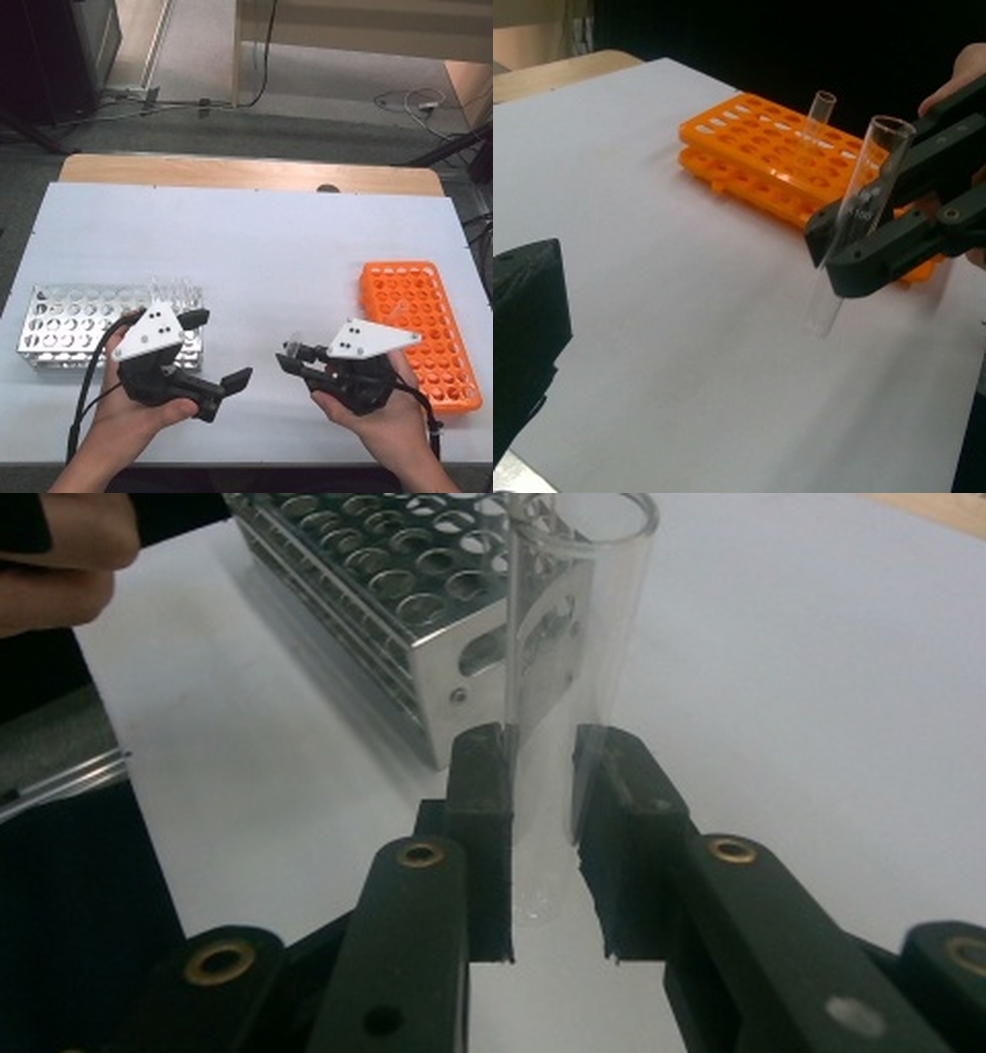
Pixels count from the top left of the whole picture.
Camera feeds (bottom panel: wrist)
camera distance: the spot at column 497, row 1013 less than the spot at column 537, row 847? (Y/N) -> N
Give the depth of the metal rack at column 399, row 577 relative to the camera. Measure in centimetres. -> Approx. 23.1 centimeters
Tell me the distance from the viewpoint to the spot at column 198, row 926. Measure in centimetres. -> Approx. 21.9 centimeters
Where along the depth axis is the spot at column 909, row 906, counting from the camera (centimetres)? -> Approx. 20.1 centimeters
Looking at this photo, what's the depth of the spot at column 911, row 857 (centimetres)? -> Approx. 21.2 centimeters
